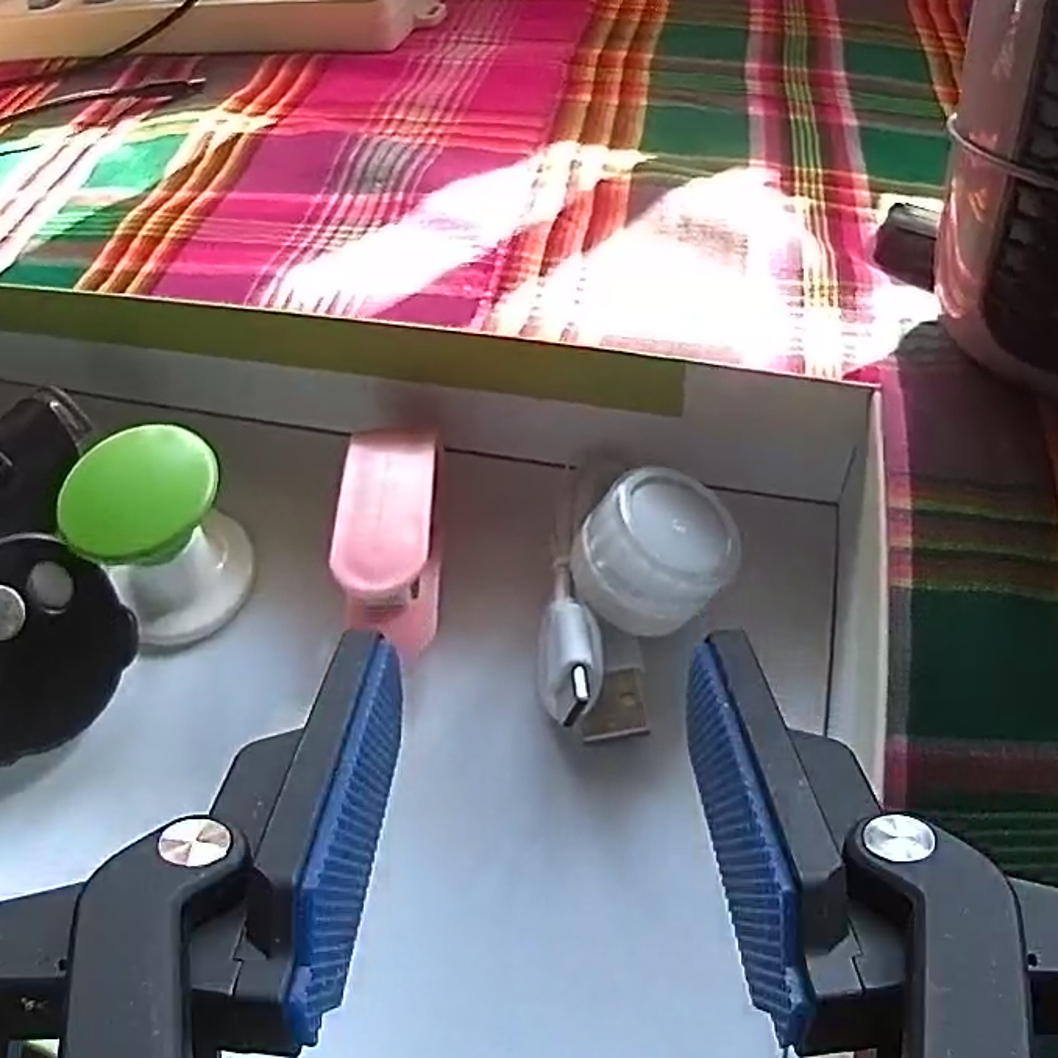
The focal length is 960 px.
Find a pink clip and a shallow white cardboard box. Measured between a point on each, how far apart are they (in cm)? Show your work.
Pink clip: pixel (381, 556), depth ≈ 16.4 cm
Shallow white cardboard box: pixel (545, 1043), depth ≈ 12.6 cm
Gap across the image ≈ 7.8 cm
Depth gap = 16.4 − 12.6 = 3.8 cm
Distance = √(gap across the image² + depth gap²) = √(7.8² + 3.8²) = 8.7 cm
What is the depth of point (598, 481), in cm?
19.2
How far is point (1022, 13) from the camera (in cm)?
16.1
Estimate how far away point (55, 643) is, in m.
0.163
